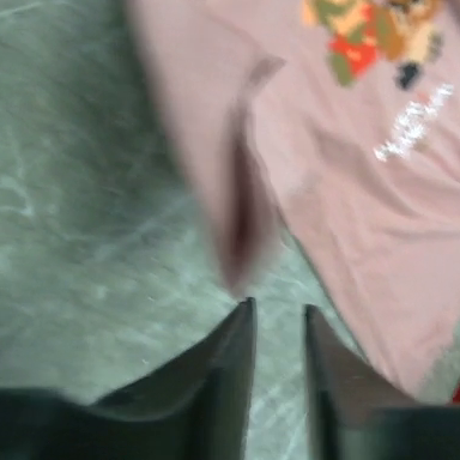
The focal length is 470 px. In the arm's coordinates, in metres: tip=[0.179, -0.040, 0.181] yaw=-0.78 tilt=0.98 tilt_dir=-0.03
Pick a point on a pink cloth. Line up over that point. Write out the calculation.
Pink cloth: at (288, 68)
Going straight down, the gripper lands at: (65, 229)
Error right in the picture ~ 0.167 m
Error up in the picture ~ 0.097 m
Picture right, in the arm's axes = (cos(yaw), sin(yaw)) = (cos(-0.78), sin(-0.78)) = (0.711, -0.703)
Picture up, in the arm's axes = (-sin(yaw), cos(yaw)) = (0.703, 0.711)
Move = error right * picture right + error up * picture up = 0.167 * (0.711, -0.703) + 0.097 * (0.703, 0.711) = (0.187, -0.048) m
Goal = tip + move = (0.179, -0.040) + (0.187, -0.048) = (0.366, -0.088) m
Distance to move = sqrt(0.187**2 + (-0.048)**2) = 0.193 m
Lined up before the move (within 0.02 m)? 0.193 >= 0.02, so no
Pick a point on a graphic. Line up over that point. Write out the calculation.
Graphic: at (367, 29)
Going straight down, the gripper lands at: (65, 229)
Error right in the picture ~ 0.257 m
Error up in the picture ~ 0.135 m
Picture right, in the arm's axes = (cos(yaw), sin(yaw)) = (cos(-0.78), sin(-0.78)) = (0.711, -0.703)
Picture up, in the arm's axes = (-sin(yaw), cos(yaw)) = (0.703, 0.711)
Move = error right * picture right + error up * picture up = 0.257 * (0.711, -0.703) + 0.135 * (0.703, 0.711) = (0.278, -0.085) m
Goal = tip + move = (0.179, -0.040) + (0.278, -0.085) = (0.457, -0.125) m
Distance to move = sqrt(0.278**2 + (-0.085)**2) = 0.291 m
Lined up before the move (within 0.02 m)? 0.291 >= 0.02, so no
